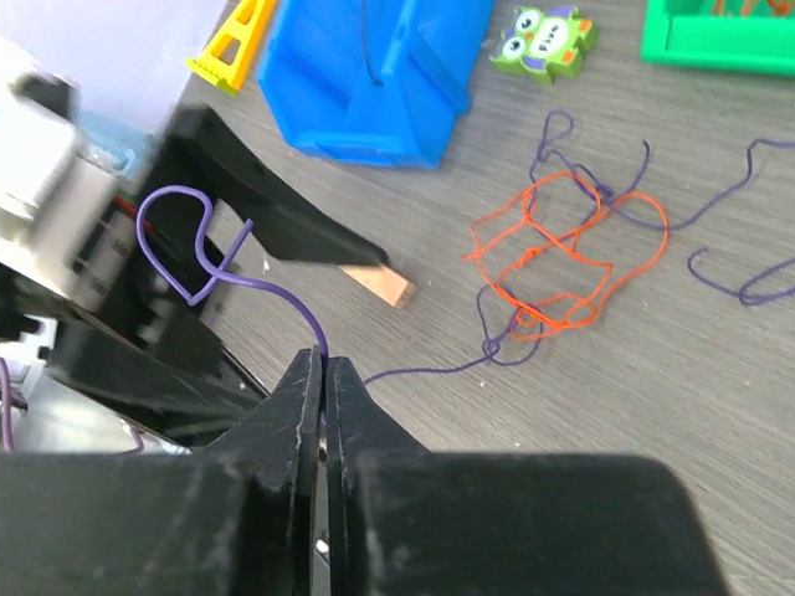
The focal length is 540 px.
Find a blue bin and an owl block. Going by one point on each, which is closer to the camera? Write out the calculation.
Blue bin: at (363, 112), depth ≈ 53.5 cm
Owl block: at (549, 37), depth ≈ 41.1 cm
Comparison: 41.1 < 53.5
Closer: owl block
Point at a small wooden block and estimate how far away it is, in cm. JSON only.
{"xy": [384, 282], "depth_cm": 46.1}
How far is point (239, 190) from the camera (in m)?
0.27
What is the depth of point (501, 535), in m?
0.03
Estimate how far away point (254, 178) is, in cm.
26.5
